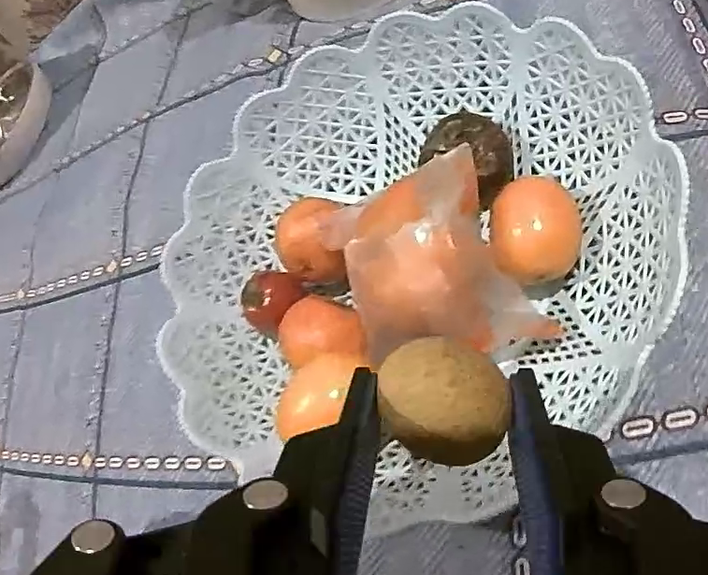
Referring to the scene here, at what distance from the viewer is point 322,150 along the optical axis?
0.918 ft

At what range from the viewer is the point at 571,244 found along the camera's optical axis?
0.20 meters

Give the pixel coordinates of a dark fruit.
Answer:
(474, 146)

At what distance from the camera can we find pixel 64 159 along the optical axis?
46.8 cm

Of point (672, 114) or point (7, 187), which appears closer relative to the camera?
point (672, 114)

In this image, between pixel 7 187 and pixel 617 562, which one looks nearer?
pixel 617 562

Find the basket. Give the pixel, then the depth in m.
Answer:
[586, 99], 0.205 m

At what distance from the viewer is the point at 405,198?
201 mm

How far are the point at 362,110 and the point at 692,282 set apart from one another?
170 mm

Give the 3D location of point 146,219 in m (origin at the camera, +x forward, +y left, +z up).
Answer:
(0.363, 0.138, 0.043)

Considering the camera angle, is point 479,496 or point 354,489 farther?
point 479,496

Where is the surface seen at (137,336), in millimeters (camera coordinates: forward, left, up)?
(328, 131, -30)

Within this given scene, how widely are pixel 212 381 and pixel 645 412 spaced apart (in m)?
0.17

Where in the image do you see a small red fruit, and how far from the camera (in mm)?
[270,300], 242 mm

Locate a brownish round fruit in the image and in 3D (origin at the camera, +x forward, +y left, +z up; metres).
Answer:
[443, 400], at (0.111, -0.017, -0.022)

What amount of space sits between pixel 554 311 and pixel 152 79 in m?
0.38

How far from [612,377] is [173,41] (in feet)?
1.47

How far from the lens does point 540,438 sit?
0.09 meters

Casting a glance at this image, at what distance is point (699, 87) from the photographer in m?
0.22

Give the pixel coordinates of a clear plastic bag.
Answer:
(427, 267)

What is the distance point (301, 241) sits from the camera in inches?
9.58

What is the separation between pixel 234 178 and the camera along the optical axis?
271 mm
